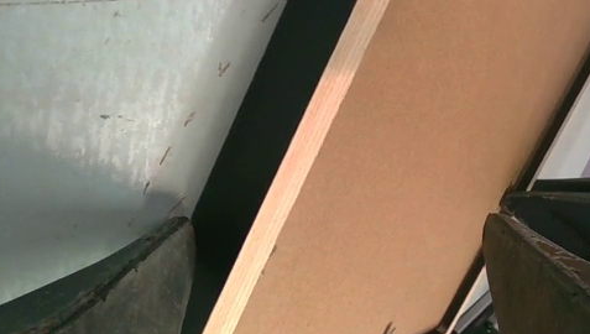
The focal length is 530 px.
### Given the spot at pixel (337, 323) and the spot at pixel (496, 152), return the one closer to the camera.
spot at pixel (337, 323)

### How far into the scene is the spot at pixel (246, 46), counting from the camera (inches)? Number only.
5.6

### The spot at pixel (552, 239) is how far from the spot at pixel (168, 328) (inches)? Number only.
12.7

